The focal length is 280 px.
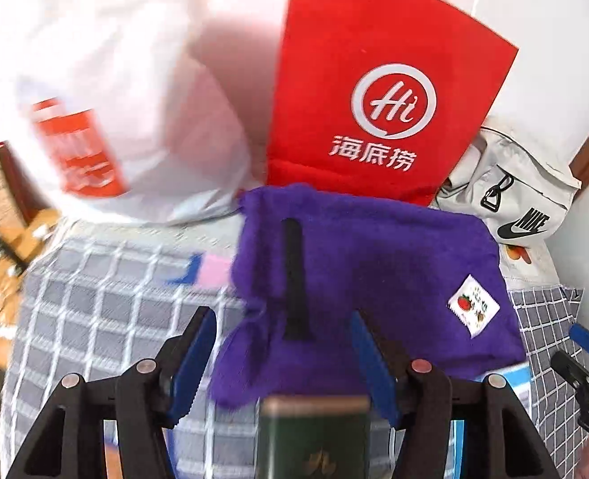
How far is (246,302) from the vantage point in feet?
0.703

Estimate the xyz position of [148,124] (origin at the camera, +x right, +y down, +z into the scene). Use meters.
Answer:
(-0.095, -0.076, 0.150)

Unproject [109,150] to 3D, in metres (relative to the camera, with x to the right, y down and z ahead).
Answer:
(-0.133, -0.065, 0.158)

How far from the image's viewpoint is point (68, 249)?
0.766 feet

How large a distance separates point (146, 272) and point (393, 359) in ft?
0.814

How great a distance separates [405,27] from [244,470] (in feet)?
1.280

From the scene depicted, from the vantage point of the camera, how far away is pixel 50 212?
0.272m

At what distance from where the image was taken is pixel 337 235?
31.6 cm

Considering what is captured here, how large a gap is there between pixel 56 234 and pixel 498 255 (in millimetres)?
591

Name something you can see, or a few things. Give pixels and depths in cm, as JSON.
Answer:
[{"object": "dark green box", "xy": [313, 450], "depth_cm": 14.3}, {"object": "purple towel", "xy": [377, 271], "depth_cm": 30.2}, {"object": "small white snack packet", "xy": [473, 306], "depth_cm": 28.5}, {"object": "white plastic bag", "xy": [118, 119], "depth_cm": 14.0}, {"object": "black strap", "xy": [294, 280], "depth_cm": 27.5}]

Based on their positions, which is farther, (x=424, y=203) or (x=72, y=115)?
(x=424, y=203)

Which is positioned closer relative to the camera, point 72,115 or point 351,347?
point 72,115

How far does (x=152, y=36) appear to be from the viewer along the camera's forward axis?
11.2 cm

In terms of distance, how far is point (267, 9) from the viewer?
9.03 inches

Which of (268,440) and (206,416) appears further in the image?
(206,416)

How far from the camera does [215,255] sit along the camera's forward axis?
279mm

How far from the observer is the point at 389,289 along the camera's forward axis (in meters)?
0.291

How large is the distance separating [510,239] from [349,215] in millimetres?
306
